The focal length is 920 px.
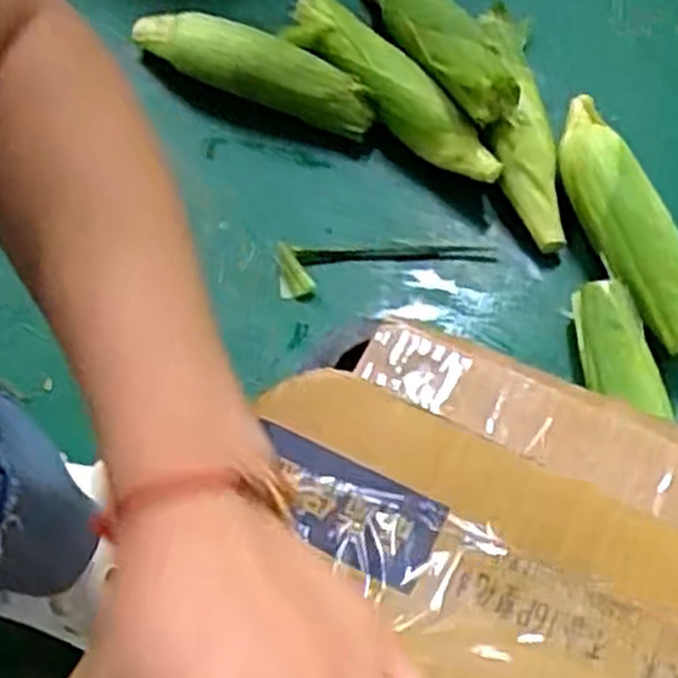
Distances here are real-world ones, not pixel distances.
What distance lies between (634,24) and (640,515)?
67.8 cm

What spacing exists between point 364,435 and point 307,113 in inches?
19.93

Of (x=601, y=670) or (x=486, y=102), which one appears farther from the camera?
(x=486, y=102)

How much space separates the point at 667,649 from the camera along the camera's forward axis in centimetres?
32.2

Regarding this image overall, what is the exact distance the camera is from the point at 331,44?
2.664 feet

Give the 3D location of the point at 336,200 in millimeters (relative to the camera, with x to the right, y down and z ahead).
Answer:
(-2, -119, 787)

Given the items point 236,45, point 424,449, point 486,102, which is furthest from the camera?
point 236,45

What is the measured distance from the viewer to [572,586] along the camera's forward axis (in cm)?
33.2

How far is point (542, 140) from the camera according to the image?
739 mm

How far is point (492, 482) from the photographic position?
13.70 inches

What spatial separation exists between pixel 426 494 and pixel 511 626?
2.22 inches

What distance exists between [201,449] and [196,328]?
1.98 inches

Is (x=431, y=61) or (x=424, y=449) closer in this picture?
(x=424, y=449)

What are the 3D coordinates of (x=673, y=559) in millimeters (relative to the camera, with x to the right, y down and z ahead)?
(122, 80, 333)

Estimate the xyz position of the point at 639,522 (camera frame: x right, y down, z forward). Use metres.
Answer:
(0.111, 0.068, 0.338)

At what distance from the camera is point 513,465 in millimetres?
350

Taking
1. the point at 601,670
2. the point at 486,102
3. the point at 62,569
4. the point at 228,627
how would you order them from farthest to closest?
the point at 486,102
the point at 62,569
the point at 601,670
the point at 228,627

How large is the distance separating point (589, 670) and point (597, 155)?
0.498 m

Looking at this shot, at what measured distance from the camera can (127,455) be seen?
29.6 cm

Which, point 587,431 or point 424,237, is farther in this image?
point 424,237

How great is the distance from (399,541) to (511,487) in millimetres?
47

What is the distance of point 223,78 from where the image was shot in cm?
82.8

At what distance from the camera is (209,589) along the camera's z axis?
25.4 cm
